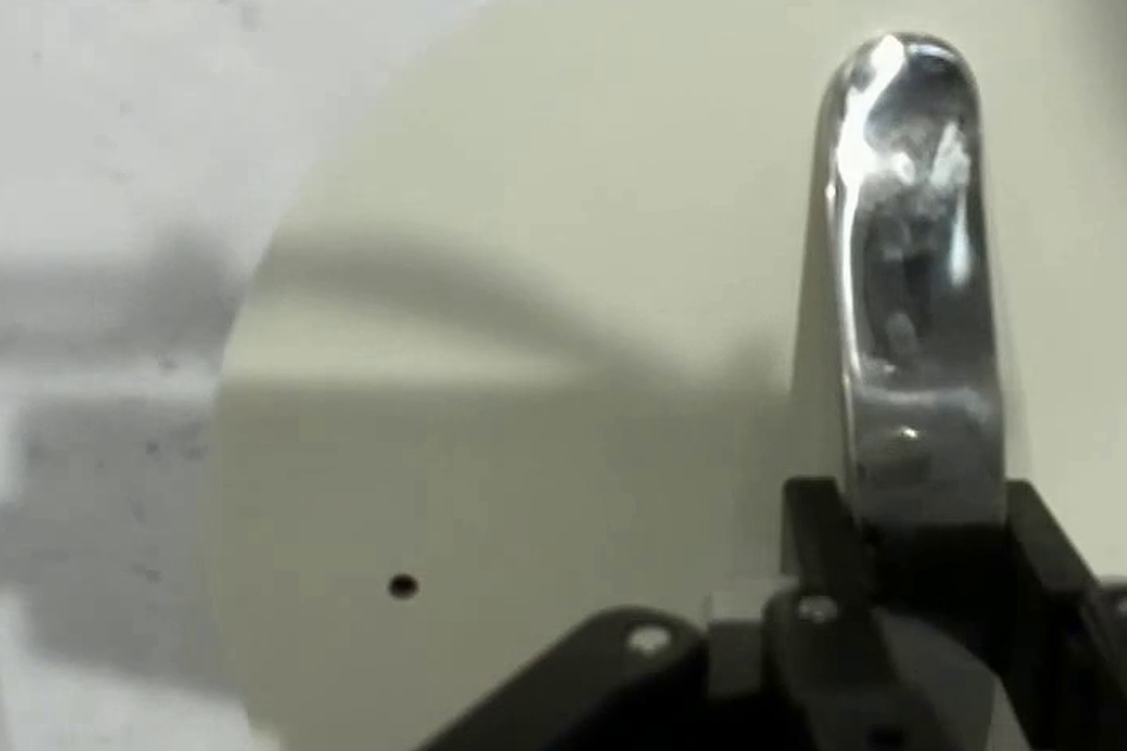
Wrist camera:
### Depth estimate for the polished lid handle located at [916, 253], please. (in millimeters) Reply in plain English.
Along the camera's viewing axis, the polished lid handle located at [916, 253] is 153 mm out.

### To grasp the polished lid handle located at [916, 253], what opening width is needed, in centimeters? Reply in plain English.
To grasp the polished lid handle located at [916, 253], the gripper must open about 2.0 cm.

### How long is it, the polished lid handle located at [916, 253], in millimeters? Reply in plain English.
At its longest, the polished lid handle located at [916, 253] measures roughly 64 mm.

